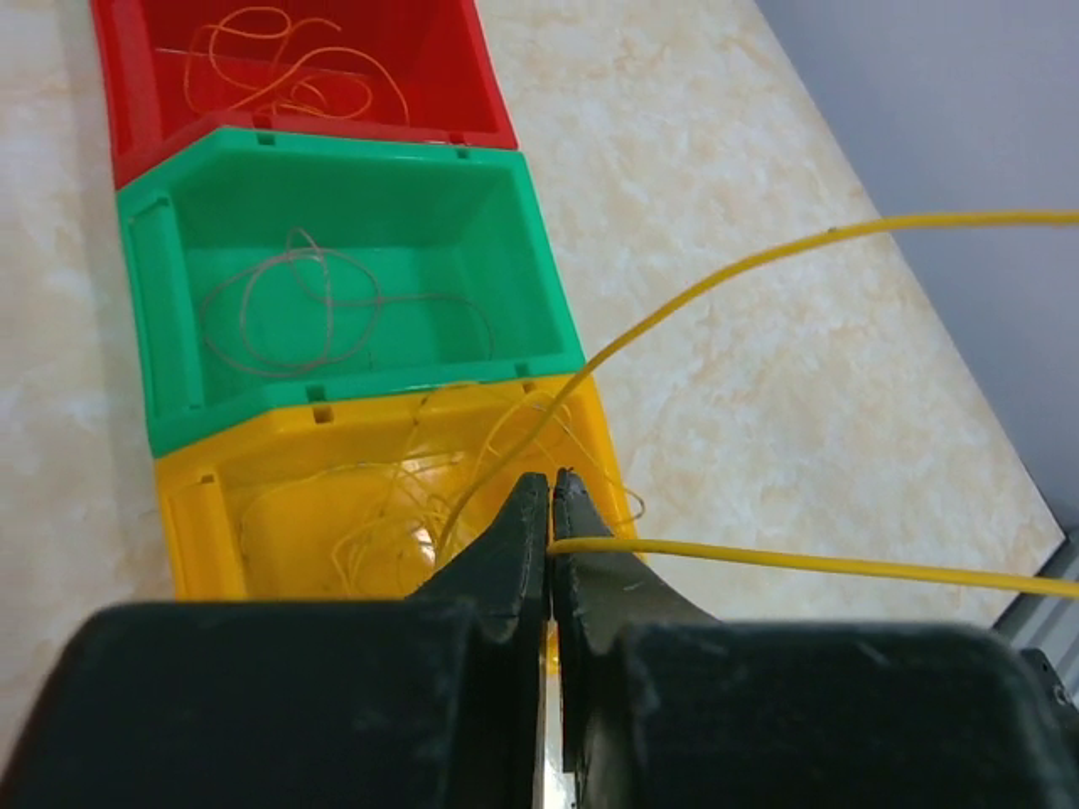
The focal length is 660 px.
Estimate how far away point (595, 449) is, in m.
0.293
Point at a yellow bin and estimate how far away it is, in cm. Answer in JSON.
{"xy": [312, 501], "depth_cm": 30.3}
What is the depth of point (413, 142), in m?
0.304
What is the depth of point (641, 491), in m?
0.397
